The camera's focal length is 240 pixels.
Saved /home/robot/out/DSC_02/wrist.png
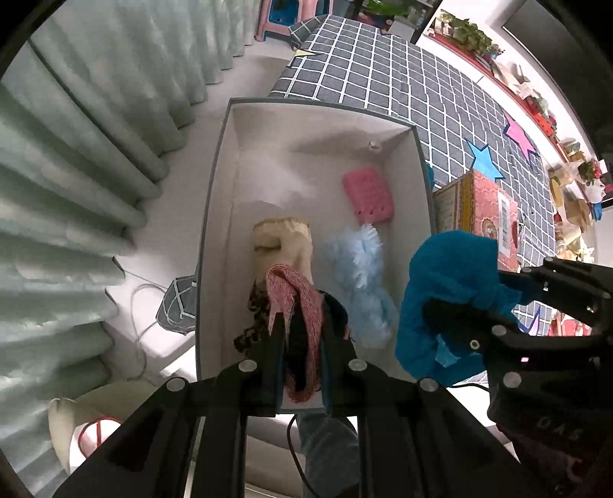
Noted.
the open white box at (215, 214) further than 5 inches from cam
Yes

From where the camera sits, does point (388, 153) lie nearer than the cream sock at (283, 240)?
No

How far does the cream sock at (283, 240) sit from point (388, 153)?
7.4 inches

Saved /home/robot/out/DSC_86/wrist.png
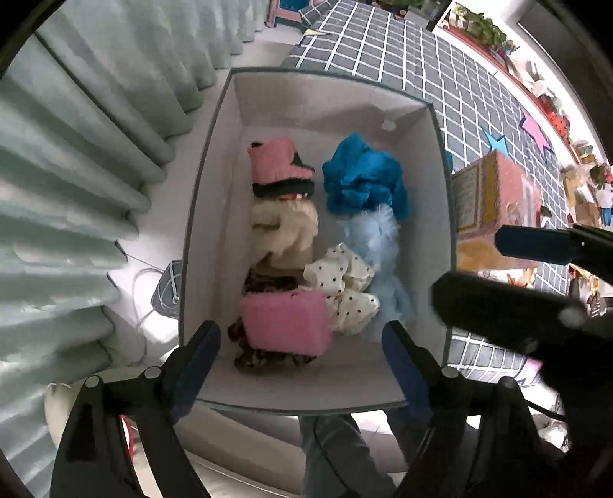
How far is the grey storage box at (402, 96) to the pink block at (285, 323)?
9.4 inches

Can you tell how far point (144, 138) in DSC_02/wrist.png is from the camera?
24.2 inches

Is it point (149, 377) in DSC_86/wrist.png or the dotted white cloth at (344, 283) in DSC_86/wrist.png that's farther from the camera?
The dotted white cloth at (344, 283) in DSC_86/wrist.png

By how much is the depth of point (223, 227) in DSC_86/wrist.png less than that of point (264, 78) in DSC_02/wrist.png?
26.9 inches

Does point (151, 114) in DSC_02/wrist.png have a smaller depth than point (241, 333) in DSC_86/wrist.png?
No

